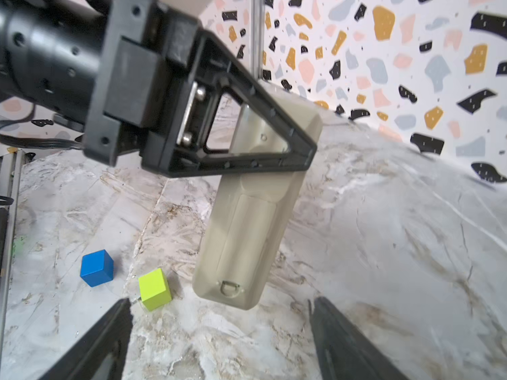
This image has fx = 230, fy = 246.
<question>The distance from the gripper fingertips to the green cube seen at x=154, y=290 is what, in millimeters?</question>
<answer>205</answer>
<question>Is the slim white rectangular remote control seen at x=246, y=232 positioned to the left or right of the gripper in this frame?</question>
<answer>right</answer>
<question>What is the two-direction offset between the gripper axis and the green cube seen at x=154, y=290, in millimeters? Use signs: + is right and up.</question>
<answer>[-78, -143]</answer>
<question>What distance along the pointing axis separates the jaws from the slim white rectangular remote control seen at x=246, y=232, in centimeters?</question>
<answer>4.8</answer>
